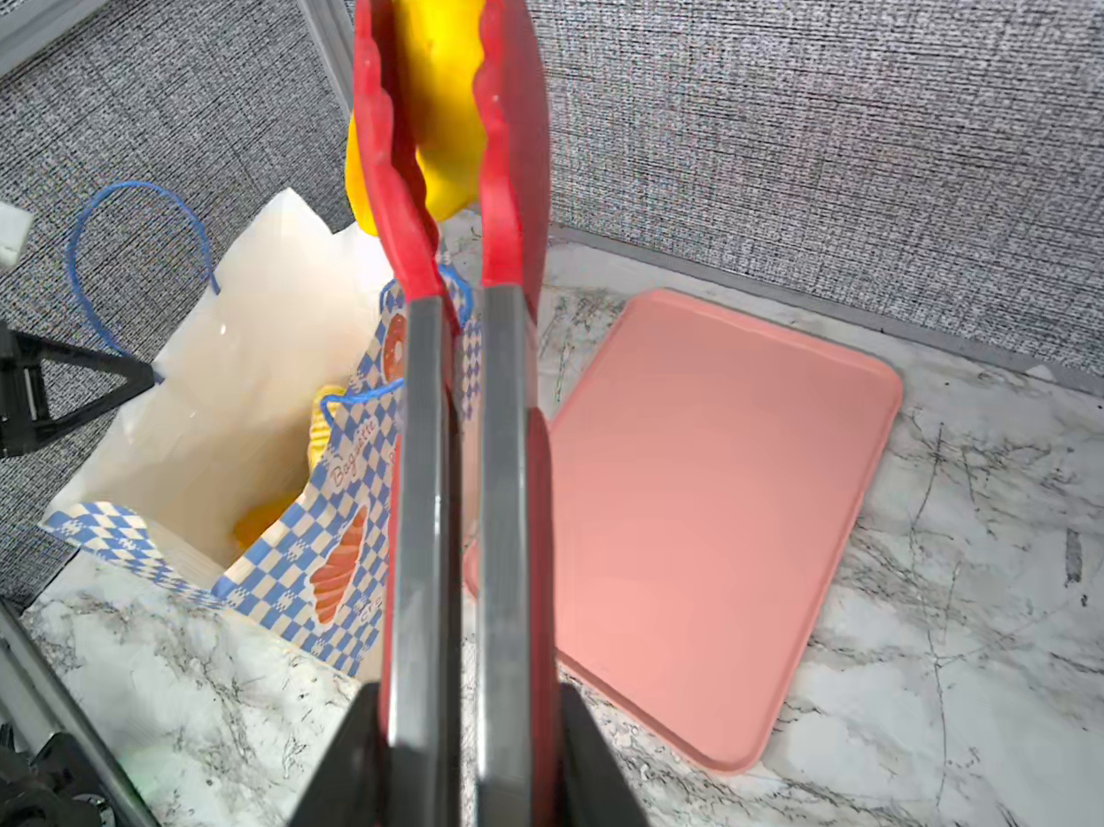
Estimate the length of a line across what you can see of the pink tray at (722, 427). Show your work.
Physical size ≈ 38.0 cm
Edges: (614, 700), (764, 321)
Apparent size = √((764 - 614)² + (700 - 321)²) = 408 px
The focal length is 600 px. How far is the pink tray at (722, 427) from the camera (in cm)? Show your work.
Depth = focal length · physical size / apparent size = 600 · 38.0 / 408 = 55.9 cm
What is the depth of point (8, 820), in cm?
41.4
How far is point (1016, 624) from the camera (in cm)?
43.4
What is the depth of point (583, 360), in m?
0.660
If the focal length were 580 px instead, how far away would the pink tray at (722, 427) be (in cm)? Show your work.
Depth = focal length · physical size / apparent size = 580 · 38.0 / 408 = 54.0 cm
